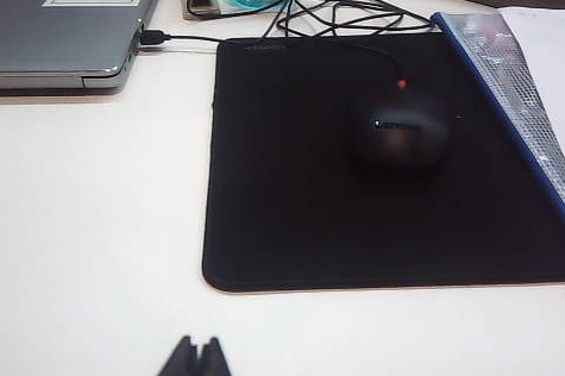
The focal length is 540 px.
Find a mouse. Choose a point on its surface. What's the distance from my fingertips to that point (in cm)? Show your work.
Where the fingertips would meet: at (201, 360), depth ≈ 9.6 cm
Mouse: at (400, 130), depth ≈ 31.8 cm
Forward = object depth - fingertip depth = 31.8 - 9.6 = 22.2 cm
Right of the fingertips ≈ 9.6 cm
Down from the fingertips ≈ -4.8 cm
Distance = √(forward² + right² + down²) = √(22.2² + 9.6² + (-4.8)²) = 24.7 cm
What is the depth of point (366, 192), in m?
0.31
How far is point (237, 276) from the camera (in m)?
0.27
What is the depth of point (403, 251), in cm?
27.5
